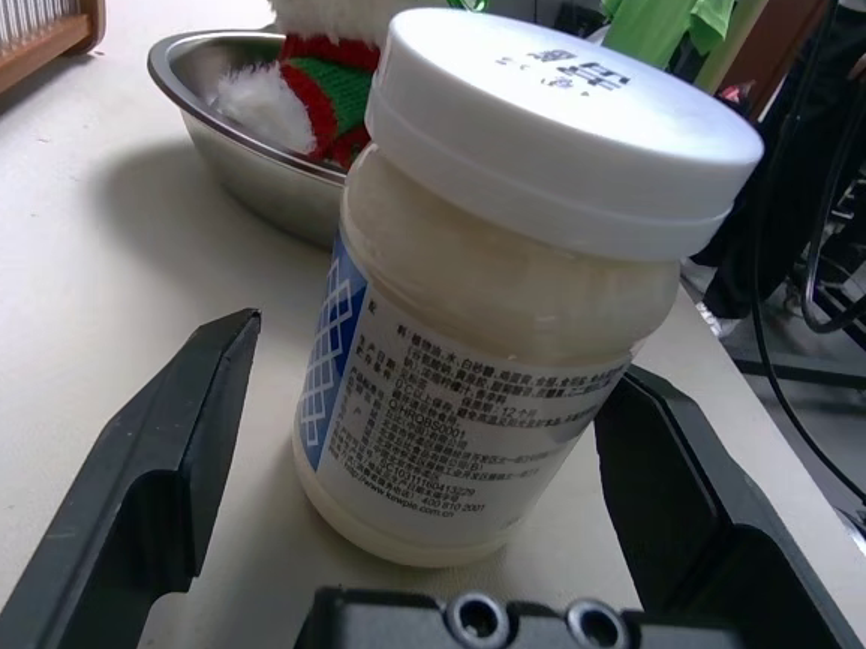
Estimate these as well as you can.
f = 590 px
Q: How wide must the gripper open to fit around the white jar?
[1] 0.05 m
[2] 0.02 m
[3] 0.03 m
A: [1]
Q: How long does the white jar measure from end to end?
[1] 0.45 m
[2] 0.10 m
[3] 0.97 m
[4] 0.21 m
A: [2]
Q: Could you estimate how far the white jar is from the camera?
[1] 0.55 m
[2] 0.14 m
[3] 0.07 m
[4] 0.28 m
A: [3]
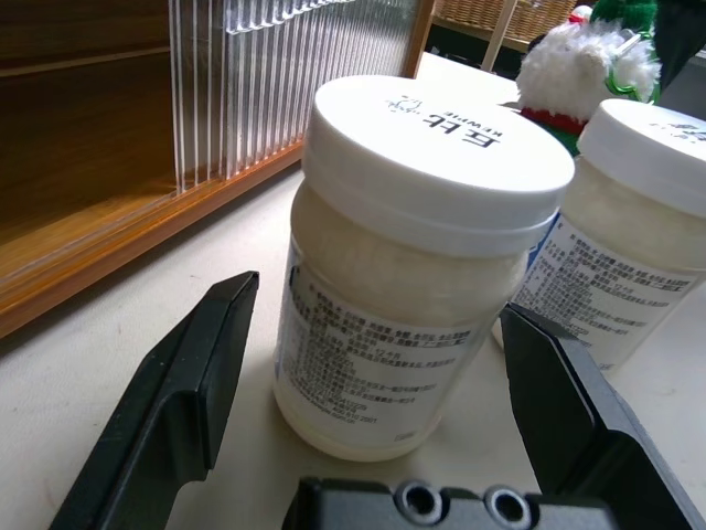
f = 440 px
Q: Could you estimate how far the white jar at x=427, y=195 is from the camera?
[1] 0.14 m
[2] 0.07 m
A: [2]
